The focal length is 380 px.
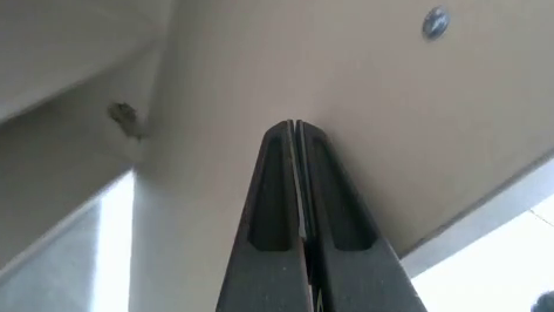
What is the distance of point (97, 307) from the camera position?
62.8cm

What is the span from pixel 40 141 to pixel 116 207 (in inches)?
7.82

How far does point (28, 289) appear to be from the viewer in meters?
0.60

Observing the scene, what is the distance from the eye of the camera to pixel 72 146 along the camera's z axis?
0.62m

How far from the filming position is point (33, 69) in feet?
1.18

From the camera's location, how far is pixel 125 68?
51.6 cm

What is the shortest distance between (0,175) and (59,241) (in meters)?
0.17

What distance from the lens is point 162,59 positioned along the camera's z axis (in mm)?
483

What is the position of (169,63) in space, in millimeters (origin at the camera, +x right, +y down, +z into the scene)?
(-132, -113, 461)

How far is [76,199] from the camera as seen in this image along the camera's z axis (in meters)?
0.58

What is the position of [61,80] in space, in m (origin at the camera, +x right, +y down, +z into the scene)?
(-0.212, -0.074, 0.367)

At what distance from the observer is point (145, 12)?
1.510 ft

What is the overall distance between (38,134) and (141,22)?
0.981 feet

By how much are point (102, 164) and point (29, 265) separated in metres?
0.21

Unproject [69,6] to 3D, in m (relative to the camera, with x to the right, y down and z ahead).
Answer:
(-0.240, -0.173, 0.431)

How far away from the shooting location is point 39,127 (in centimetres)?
62.3
